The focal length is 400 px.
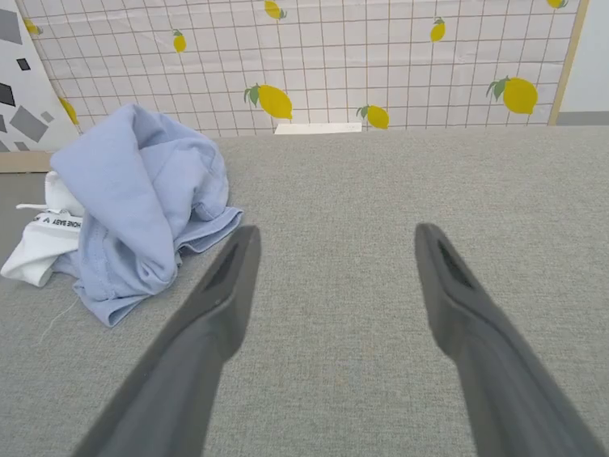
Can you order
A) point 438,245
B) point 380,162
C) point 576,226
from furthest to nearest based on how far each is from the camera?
1. point 380,162
2. point 576,226
3. point 438,245

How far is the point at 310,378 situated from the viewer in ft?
0.770

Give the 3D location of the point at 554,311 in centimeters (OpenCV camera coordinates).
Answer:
(15.9, 5.2, 24.4)

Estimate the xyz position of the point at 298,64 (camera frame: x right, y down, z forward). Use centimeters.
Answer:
(-1.5, -38.7, 90.8)

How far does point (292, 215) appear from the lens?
347mm

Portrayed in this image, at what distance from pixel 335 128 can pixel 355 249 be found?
72.7 centimetres

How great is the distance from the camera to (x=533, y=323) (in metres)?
0.240

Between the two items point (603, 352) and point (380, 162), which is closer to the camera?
point (603, 352)

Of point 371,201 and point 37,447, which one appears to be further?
point 371,201

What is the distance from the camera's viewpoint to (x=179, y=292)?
0.297 m

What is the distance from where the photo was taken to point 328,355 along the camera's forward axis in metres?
0.243

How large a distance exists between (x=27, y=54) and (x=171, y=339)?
1.200 meters

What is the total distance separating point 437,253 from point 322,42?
88.6cm

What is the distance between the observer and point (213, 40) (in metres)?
0.896

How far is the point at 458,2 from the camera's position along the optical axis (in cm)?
78.2

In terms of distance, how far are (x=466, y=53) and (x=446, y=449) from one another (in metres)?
0.868

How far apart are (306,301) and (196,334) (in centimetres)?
20.3

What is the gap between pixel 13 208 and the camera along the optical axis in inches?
43.00

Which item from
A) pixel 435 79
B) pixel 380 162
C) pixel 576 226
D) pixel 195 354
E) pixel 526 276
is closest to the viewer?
pixel 195 354

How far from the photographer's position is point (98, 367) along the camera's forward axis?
26.0cm

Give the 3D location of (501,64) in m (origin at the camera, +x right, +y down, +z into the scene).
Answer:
(0.445, -0.373, 0.851)

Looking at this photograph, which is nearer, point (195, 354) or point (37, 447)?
point (195, 354)

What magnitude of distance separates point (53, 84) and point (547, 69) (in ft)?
3.964
